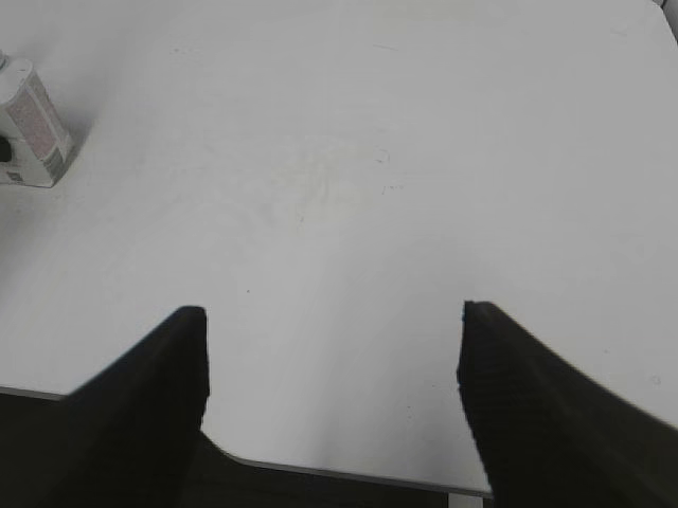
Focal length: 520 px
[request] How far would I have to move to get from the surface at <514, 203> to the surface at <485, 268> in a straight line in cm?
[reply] 7.5 centimetres.
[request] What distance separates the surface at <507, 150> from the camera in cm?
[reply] 48.3 centimetres.
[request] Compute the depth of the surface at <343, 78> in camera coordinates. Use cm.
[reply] 54.3 centimetres.
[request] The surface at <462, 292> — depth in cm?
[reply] 39.2 centimetres.
